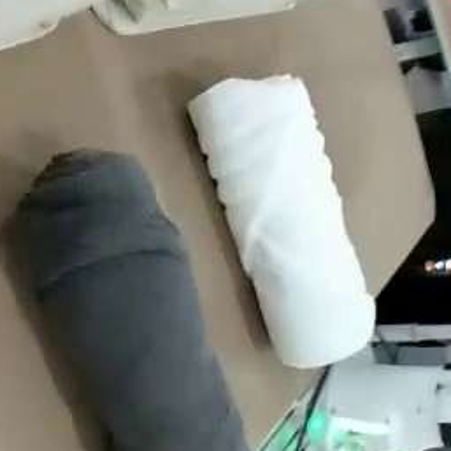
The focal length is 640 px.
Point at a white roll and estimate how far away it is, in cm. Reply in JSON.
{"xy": [257, 125], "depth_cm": 40.5}
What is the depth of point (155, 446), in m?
0.309
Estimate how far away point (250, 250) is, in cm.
44.0
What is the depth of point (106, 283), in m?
0.283
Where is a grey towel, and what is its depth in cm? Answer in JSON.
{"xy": [104, 257], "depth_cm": 28.1}
